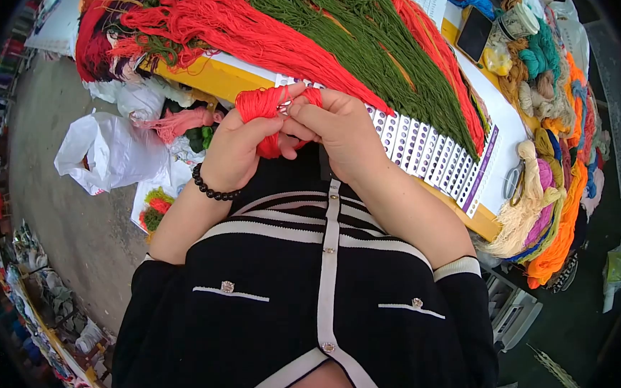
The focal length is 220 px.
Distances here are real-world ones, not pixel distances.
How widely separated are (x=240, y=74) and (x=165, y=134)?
717mm

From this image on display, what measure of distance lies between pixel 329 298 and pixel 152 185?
1.17 meters

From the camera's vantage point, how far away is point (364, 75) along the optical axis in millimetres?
333

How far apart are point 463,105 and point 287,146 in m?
0.37

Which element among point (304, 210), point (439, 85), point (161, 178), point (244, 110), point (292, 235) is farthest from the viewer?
point (161, 178)

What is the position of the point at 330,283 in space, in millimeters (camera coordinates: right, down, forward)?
(19, 87, 203)

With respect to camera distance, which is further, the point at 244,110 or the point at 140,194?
the point at 140,194

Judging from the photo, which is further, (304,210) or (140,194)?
(140,194)

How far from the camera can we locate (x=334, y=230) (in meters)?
0.26

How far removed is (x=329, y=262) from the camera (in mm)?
217

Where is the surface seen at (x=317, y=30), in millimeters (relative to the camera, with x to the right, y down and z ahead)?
(13, -281, 307)

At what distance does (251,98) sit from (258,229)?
0.14m

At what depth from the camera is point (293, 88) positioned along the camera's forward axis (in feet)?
0.74

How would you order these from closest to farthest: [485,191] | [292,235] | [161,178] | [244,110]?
1. [244,110]
2. [292,235]
3. [485,191]
4. [161,178]

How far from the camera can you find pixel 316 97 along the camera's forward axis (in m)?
0.23

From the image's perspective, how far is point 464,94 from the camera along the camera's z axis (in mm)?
338

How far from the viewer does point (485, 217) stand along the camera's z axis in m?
0.42

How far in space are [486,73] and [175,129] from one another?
116.6 cm

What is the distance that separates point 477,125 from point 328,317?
1.497 ft

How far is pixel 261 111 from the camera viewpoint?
218 mm

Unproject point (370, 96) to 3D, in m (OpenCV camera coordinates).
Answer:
(0.104, -0.166, 0.344)

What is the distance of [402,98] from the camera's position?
1.148 ft

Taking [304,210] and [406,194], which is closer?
[406,194]
